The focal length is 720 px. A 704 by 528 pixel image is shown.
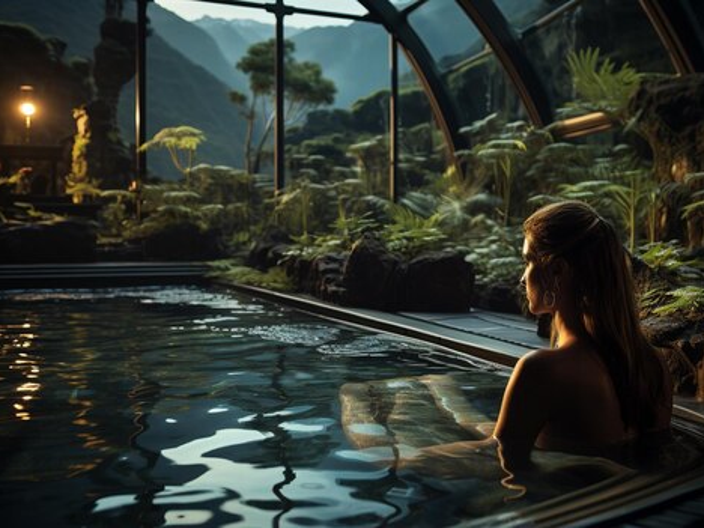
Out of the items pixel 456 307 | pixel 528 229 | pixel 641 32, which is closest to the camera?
pixel 528 229

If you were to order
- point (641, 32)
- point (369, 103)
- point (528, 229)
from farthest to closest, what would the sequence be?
point (369, 103), point (641, 32), point (528, 229)

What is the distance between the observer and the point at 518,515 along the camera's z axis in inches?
88.4

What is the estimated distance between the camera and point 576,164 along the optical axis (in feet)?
41.0

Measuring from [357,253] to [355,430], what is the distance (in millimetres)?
5128

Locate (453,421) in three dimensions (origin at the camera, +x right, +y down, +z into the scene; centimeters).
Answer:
(54, 84, 382)

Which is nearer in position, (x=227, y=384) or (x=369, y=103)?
(x=227, y=384)

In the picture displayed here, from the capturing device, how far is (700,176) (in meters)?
7.85

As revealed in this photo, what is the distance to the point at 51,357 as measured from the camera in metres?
5.65

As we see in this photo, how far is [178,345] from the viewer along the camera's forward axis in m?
6.27

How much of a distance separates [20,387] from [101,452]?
164 centimetres

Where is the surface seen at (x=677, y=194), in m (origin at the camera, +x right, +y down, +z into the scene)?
(3.79, -0.81, 8.15)

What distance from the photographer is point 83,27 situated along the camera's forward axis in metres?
80.5

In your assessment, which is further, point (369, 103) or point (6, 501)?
point (369, 103)

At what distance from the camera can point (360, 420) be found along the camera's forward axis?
3.86 m

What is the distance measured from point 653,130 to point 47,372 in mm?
7582

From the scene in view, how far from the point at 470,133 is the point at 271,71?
716 inches

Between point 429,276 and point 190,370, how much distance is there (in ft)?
12.5

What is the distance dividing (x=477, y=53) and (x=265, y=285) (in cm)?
842

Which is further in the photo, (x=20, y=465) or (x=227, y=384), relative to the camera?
(x=227, y=384)

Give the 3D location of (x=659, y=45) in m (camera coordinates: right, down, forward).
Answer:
(5.21, -3.70, 11.89)

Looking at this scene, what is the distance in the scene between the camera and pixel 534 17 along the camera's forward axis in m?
14.2

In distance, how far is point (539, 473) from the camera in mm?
2692
